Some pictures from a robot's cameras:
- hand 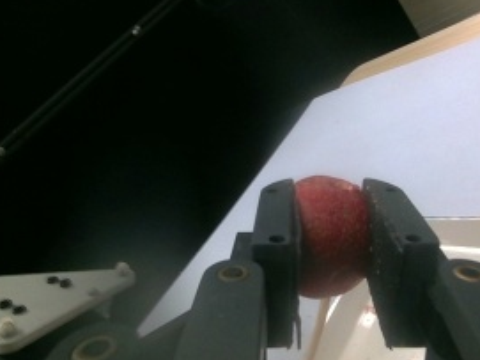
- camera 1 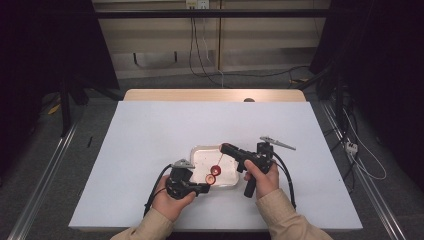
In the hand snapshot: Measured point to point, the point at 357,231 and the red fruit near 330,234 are 0.7cm apart.
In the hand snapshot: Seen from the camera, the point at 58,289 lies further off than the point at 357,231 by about 7.8cm.
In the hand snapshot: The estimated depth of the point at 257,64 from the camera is 125.8cm.
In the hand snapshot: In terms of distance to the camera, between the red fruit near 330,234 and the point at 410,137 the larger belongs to the point at 410,137.
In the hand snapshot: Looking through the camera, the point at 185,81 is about 118.2cm away.
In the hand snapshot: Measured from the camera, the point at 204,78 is 120.1cm away.
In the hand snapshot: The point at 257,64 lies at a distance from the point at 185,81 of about 24.4cm.
